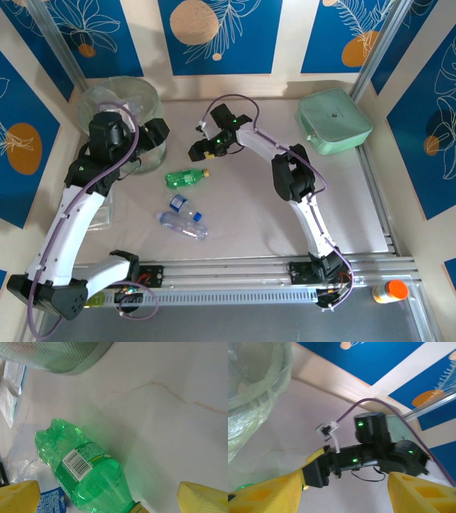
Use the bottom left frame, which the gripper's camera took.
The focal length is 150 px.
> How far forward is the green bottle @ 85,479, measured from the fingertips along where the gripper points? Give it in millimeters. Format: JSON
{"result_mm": 30}
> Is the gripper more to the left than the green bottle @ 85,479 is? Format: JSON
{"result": false}
